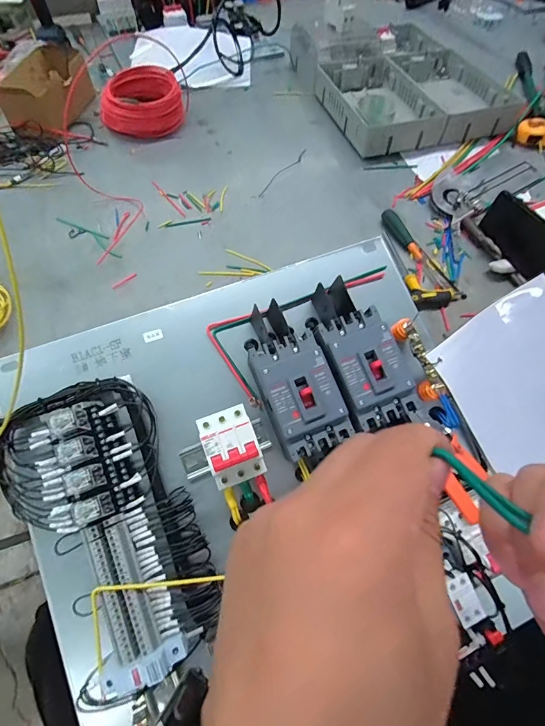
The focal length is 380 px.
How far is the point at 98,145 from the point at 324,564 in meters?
0.955

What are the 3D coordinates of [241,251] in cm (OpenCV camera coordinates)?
(-5.3, -19.0, 64.2)

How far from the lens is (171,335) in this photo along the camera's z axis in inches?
18.49

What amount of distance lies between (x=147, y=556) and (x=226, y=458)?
0.418 feet

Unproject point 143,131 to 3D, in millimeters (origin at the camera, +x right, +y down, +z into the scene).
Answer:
(-274, -494, 801)

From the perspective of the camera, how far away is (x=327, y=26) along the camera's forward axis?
2.903ft

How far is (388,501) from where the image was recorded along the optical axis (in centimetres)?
11.9

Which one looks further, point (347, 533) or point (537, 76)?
point (537, 76)

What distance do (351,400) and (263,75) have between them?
977 millimetres

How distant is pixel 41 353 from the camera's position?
441 mm

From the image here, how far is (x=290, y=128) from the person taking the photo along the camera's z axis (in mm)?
849

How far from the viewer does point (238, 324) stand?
478mm

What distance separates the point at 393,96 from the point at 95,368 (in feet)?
2.943

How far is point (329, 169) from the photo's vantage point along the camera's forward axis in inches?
29.43

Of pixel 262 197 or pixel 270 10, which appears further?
pixel 270 10

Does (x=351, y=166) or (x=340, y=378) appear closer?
(x=340, y=378)

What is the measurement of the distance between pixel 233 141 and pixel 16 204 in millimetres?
449

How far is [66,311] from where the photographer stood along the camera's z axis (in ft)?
1.897

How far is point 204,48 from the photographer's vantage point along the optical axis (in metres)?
0.952

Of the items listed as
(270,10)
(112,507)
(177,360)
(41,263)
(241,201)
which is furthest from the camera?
(270,10)

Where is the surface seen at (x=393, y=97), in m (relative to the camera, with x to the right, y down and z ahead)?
(0.279, -0.613, 0.868)

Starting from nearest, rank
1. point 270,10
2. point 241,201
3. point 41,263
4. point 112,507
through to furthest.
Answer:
point 112,507 < point 41,263 < point 241,201 < point 270,10

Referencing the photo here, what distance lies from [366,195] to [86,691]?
801 mm
